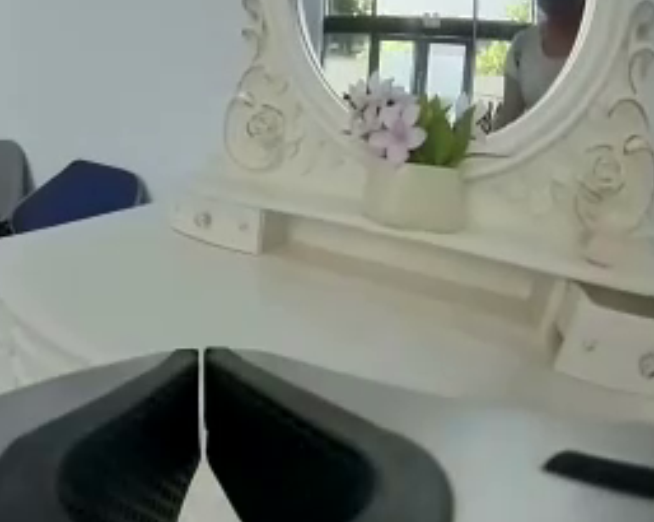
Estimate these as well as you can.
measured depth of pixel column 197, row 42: 24 inches.
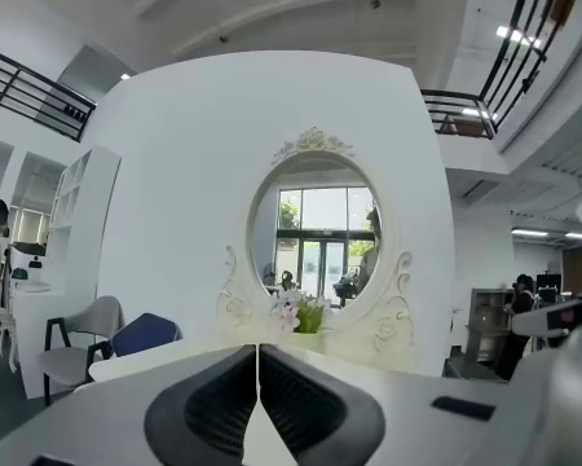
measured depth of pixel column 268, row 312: 24 inches.
